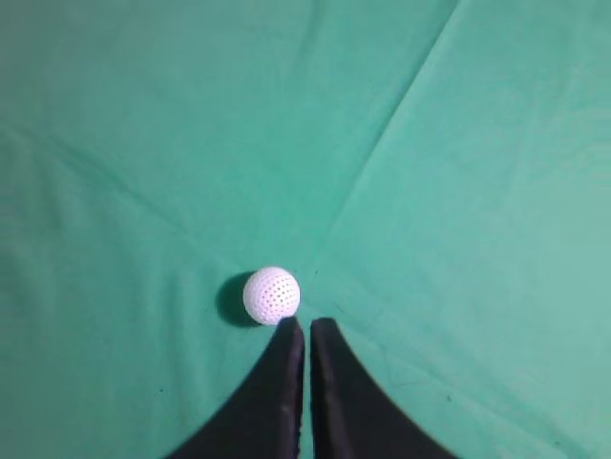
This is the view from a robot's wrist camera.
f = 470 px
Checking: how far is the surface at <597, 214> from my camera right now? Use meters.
0.384 meters.

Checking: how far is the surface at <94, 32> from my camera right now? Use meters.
0.405 meters.

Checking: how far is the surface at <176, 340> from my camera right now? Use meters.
0.361 meters.

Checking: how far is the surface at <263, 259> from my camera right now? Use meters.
0.373 meters.

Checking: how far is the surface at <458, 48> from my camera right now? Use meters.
0.406 meters.

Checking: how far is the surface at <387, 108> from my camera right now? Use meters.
0.396 meters.

